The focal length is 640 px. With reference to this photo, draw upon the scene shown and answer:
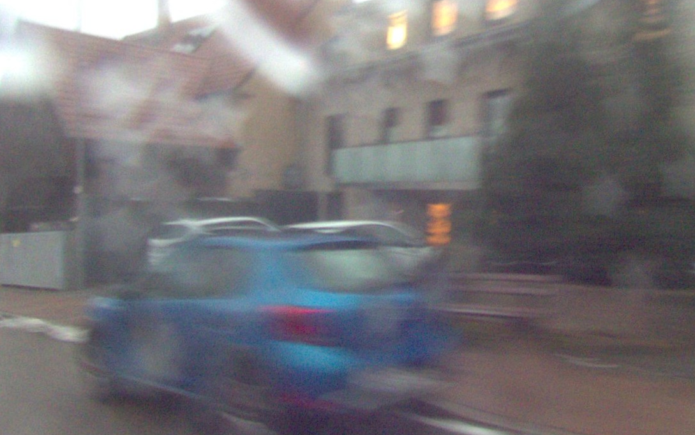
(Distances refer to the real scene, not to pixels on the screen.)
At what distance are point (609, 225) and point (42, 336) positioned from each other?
9.28 m

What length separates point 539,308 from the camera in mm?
8306

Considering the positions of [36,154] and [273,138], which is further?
[273,138]

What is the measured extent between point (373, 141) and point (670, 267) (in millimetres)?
14679

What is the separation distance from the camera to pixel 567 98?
835 cm

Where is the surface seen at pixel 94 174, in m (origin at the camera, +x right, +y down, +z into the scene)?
(-7.23, -1.20, 19.43)

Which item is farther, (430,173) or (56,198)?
(56,198)

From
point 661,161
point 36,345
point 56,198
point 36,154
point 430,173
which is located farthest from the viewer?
point 56,198

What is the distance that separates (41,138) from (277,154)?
23.8ft

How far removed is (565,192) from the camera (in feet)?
26.0

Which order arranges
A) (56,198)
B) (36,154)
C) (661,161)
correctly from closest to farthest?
(661,161) → (36,154) → (56,198)

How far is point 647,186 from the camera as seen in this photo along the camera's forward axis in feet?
22.8

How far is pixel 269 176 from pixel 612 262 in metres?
16.8

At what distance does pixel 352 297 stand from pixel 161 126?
58.9 ft

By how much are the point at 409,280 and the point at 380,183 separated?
1297 centimetres

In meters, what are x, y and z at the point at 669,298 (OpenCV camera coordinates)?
(3.70, 0.90, 6.94)

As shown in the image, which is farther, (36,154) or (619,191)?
(36,154)

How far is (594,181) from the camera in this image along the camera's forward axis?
7.37 meters

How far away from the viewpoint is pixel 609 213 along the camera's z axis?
23.6 ft

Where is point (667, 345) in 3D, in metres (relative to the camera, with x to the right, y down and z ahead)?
(3.64, 1.42, 6.85)

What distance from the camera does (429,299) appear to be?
4.93 m

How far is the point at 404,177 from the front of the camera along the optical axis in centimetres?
1704

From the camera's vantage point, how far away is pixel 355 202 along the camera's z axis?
21588 millimetres
